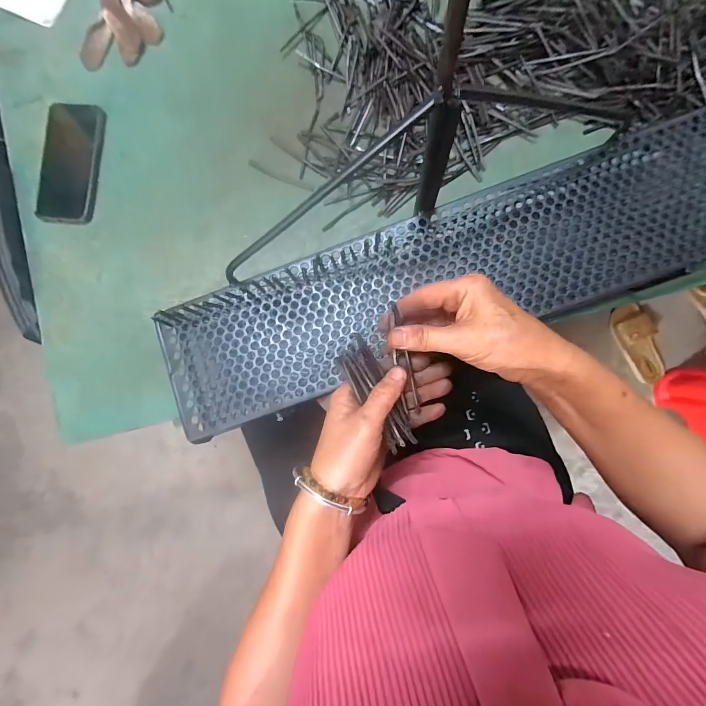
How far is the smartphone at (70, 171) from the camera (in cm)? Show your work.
Edges: (78, 104), (62, 223)
Physical size across the view ~ 16.3 cm
Size in the image = sqrt((78 - 62)**2 + (223 - 104)**2) = 120 px
Focal length ~ 350 px
Depth = focal length * physical size / size in the image = 350 * 16.3 / 120 = 47.5 cm
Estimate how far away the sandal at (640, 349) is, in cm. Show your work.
Edges: (616, 307), (654, 384)
Physical size across the view ~ 23.7 cm
Size in the image = sqrt((654 - 616)**2 + (384 - 307)**2) = 86 px
Depth = focal length * physical size / size in the image = 350 * 23.7 / 86 = 96.5 cm
